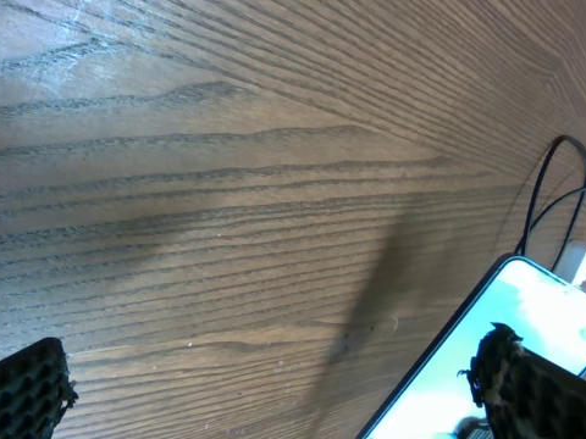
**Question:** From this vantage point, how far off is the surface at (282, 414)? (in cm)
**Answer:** 26.7 centimetres.

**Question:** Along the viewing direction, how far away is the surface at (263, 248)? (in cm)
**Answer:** 19.9 centimetres.

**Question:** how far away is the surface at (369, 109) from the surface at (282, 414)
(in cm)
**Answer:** 20.3 centimetres.

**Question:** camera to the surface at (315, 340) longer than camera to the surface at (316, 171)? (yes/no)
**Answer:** Yes.

